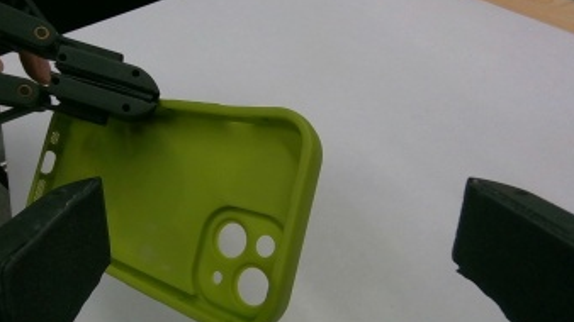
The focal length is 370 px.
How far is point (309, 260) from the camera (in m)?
0.228
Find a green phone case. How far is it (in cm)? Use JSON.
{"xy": [209, 168], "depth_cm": 14.2}
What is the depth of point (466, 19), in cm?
37.2
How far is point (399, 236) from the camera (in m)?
0.230
